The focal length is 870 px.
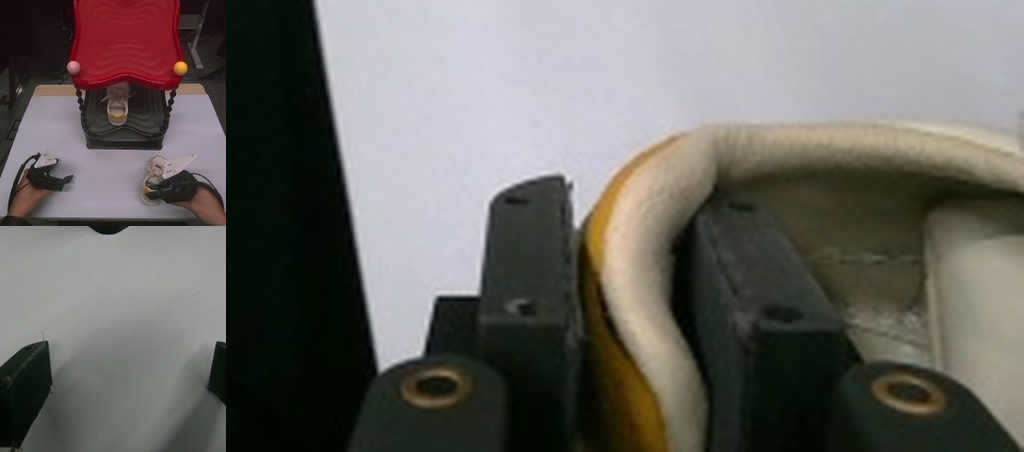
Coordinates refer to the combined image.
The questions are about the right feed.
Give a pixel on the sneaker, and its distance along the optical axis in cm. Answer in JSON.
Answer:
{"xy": [890, 246], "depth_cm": 13.4}

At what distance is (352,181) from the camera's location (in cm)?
18.9

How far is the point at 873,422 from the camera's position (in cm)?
6.8

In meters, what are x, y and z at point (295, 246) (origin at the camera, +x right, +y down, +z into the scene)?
(-0.115, 0.007, 0.292)

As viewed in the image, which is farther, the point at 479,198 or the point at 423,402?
the point at 479,198

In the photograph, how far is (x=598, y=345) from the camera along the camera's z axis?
0.284ft

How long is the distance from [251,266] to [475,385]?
24.9cm

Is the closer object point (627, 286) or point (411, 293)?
point (627, 286)

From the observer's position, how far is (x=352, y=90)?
0.200 meters

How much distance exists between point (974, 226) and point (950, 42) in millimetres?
78

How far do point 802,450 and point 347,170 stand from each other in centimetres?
14.1

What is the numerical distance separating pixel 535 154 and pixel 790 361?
0.390 ft

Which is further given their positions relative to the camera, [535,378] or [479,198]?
[479,198]

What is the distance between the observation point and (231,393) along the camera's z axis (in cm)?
29.4

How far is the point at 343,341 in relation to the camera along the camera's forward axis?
0.978ft

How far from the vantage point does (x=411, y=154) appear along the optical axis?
190 millimetres

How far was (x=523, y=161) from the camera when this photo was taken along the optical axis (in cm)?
18.6

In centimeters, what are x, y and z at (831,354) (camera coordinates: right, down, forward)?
(1.7, 1.1, 7.6)
